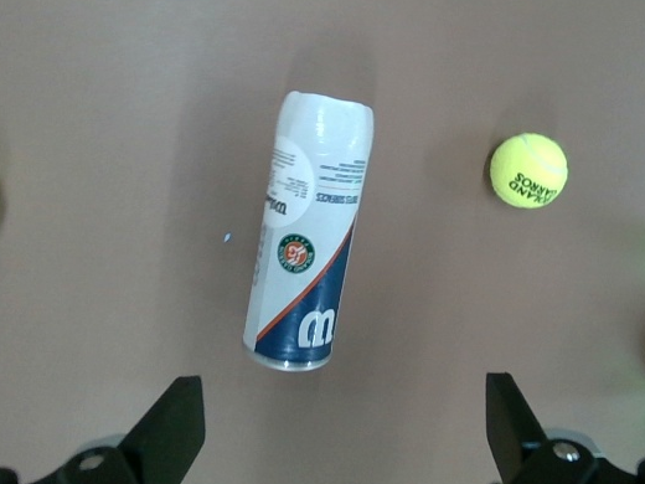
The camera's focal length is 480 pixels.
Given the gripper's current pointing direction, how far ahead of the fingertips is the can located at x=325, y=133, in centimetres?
19.4 centimetres
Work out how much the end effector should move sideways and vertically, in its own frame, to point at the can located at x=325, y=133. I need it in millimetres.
24 millimetres left / 91 millimetres up
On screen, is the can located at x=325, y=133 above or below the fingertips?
above
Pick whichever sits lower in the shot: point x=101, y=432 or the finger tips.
point x=101, y=432
